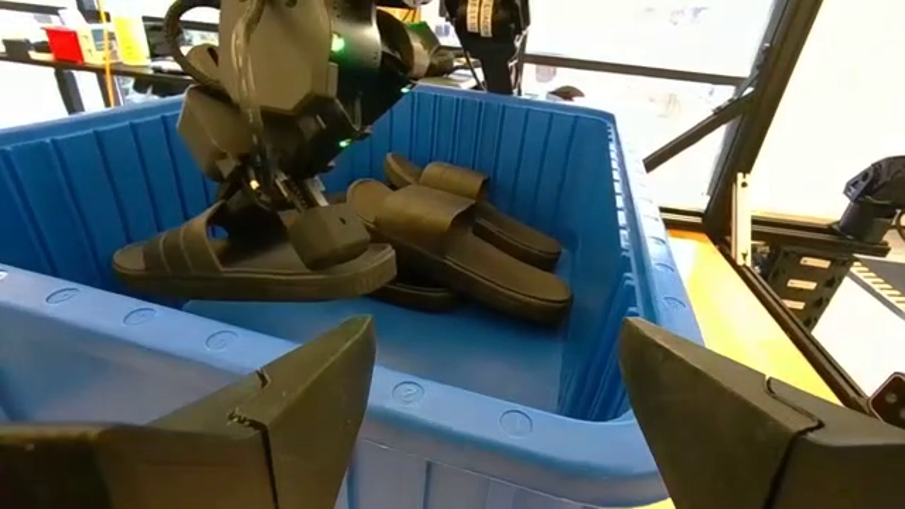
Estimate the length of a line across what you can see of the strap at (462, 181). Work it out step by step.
Physical span ≈ 8.2 cm
Endpoints: (423, 170), (485, 188)
Span in the image = √((485 − 423)² + (188 − 170)²) = 65 px
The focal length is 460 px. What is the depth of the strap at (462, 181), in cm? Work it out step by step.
Depth = focal length × physical span ÷ span in the image = 460 × 8.2 ÷ 65 = 58.0 cm
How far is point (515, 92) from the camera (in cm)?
62.8
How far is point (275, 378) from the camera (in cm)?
7.1
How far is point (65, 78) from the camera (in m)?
2.38
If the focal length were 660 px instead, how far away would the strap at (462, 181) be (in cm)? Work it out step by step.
Depth = focal length × physical span ÷ span in the image = 660 × 8.2 ÷ 65 = 83.3 cm
